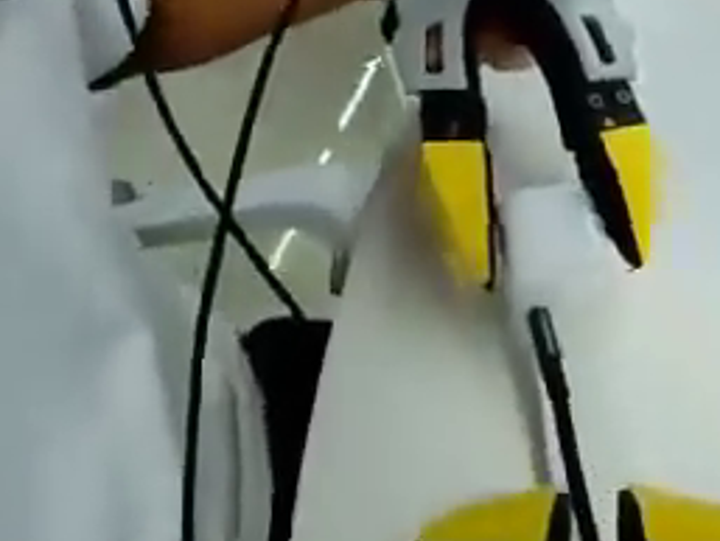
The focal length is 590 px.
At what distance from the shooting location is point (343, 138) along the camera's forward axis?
6.606 ft

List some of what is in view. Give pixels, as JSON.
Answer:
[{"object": "cable", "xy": [561, 421]}]

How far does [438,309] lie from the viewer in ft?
0.721

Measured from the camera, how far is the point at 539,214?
7.14 inches

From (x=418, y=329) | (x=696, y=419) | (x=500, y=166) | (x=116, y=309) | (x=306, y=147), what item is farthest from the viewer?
(x=306, y=147)

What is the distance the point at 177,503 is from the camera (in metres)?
0.260

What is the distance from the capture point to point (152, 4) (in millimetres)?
367

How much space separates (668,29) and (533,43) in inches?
11.47

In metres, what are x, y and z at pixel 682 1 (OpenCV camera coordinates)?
(0.315, -0.285, 0.500)

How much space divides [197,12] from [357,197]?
19.9 cm

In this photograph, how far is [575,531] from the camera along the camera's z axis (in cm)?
13.8

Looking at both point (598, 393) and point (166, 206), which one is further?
point (166, 206)

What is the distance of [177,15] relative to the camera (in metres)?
0.369

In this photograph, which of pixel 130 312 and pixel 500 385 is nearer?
pixel 500 385

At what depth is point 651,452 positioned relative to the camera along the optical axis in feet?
0.487

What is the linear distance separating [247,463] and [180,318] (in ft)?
0.295

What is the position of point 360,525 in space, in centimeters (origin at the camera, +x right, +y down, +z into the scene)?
(-0.5, 7.1, 15.9)

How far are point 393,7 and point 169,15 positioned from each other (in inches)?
8.63
